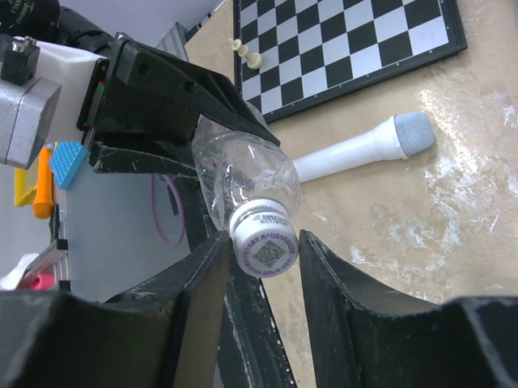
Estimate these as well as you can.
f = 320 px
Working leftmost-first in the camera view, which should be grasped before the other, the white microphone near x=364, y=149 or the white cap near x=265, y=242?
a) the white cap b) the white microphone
a
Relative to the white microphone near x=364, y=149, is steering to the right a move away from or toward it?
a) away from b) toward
b
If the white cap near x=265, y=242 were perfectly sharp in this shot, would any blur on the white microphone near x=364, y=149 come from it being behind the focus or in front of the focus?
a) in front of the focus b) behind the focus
b
